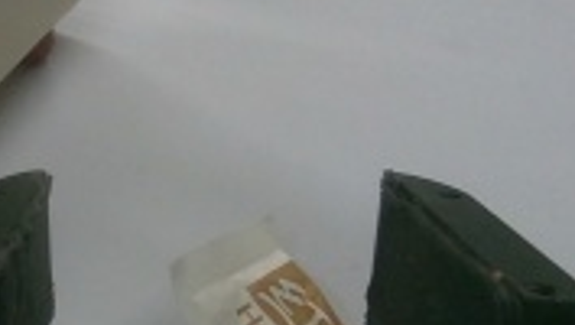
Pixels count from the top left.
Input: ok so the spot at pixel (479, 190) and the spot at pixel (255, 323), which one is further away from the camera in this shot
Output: the spot at pixel (479, 190)
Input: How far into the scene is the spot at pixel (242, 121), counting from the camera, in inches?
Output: 8.5 inches
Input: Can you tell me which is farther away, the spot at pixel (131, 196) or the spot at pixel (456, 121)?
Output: the spot at pixel (456, 121)
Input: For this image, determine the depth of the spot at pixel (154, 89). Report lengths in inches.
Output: 8.7 inches
